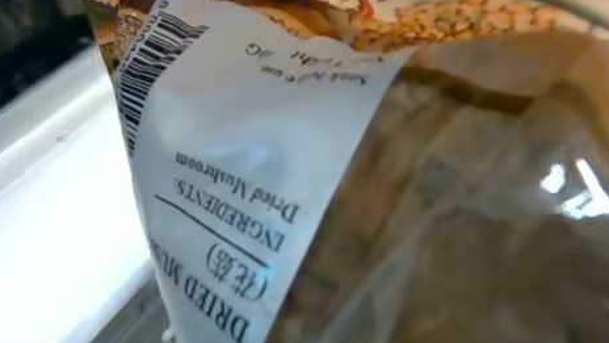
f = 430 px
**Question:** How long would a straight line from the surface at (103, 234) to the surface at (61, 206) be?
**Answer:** 5.4 centimetres

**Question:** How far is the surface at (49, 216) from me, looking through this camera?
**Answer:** 37.6 centimetres

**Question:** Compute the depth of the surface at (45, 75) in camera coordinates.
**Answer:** 35.3 centimetres

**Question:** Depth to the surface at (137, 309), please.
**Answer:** 34.9 centimetres

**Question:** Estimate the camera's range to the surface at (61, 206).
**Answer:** 38.2 centimetres

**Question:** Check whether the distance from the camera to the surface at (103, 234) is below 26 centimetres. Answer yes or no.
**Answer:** No

